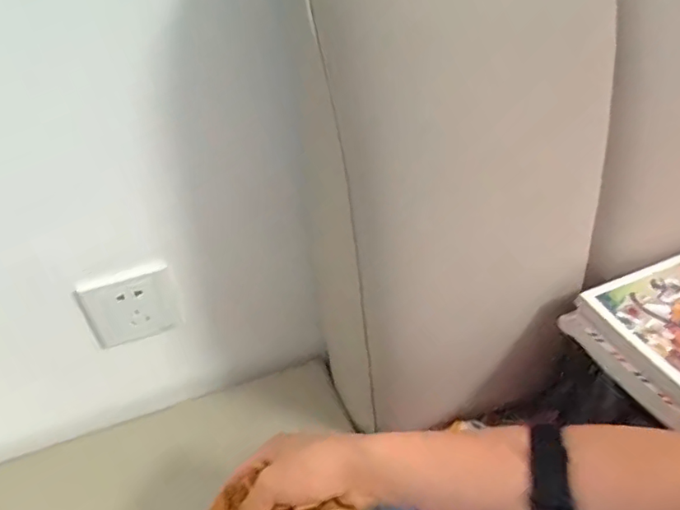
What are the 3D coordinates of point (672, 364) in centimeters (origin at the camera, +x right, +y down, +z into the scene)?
(25.3, 8.4, 40.1)

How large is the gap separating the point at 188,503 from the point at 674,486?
0.546m

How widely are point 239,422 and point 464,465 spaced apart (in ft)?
1.310

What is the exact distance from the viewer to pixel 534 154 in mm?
433

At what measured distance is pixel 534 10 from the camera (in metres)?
0.383

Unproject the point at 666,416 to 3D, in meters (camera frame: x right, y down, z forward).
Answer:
(0.247, 0.122, 0.398)

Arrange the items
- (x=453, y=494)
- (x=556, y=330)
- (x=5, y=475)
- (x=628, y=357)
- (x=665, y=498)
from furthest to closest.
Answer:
(x=5, y=475)
(x=556, y=330)
(x=628, y=357)
(x=453, y=494)
(x=665, y=498)

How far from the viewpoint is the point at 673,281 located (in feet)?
1.548

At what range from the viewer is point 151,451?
668 millimetres

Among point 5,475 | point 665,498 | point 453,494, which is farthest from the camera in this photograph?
point 5,475

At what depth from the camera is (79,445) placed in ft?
2.127

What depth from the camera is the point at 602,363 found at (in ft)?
1.450

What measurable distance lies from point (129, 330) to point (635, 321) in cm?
48.2

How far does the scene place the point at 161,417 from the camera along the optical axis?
2.232 feet

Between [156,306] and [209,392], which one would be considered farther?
[209,392]

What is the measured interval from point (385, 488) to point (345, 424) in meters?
0.269

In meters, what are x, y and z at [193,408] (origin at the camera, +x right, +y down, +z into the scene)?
(-0.192, 0.200, 0.687)

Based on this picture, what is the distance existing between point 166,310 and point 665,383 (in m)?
0.458

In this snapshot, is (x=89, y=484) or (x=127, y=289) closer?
(x=127, y=289)

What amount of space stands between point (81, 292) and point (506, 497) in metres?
0.411

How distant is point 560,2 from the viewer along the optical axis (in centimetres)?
36.1

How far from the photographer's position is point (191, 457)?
0.673 metres

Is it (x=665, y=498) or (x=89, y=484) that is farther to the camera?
(x=89, y=484)
